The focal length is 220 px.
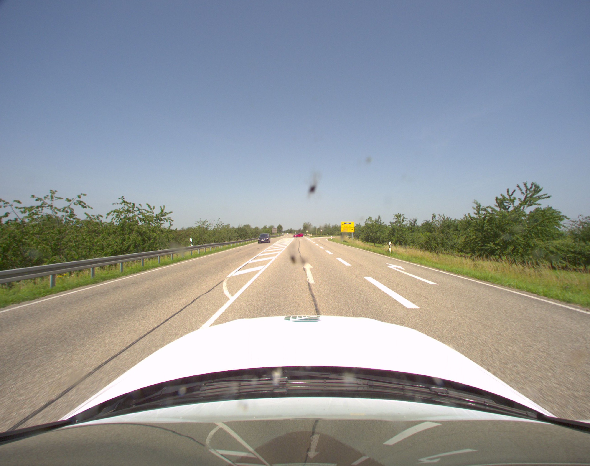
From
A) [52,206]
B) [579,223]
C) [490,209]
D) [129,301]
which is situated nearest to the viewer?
[129,301]

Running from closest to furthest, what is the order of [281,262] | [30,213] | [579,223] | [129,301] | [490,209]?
[129,301] → [281,262] → [30,213] → [490,209] → [579,223]

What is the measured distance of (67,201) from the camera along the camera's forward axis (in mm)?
14318

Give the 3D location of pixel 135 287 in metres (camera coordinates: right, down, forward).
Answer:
(-5.07, 1.72, 6.85)

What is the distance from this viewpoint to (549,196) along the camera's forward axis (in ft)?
62.4

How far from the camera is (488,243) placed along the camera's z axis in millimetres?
20203

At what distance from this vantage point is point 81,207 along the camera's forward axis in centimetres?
1560

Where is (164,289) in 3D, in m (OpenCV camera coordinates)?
(-3.97, 1.68, 6.48)

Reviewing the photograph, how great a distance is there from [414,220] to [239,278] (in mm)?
66359

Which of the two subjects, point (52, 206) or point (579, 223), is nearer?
point (52, 206)

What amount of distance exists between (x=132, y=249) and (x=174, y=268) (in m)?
12.2

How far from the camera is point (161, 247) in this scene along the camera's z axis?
21838 millimetres

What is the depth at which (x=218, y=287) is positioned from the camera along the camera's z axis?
6.55m

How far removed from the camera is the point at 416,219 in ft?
208

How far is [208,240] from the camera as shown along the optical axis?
37769 mm

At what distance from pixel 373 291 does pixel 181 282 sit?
240 inches

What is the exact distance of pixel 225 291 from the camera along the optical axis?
610 centimetres

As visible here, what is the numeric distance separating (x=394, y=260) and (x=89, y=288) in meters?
14.2

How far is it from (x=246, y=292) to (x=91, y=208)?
16366 millimetres

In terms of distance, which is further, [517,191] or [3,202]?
[517,191]

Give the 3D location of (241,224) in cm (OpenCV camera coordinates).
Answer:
(-1740, -199, 6682)

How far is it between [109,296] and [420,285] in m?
8.77

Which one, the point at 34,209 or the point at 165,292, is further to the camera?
the point at 34,209
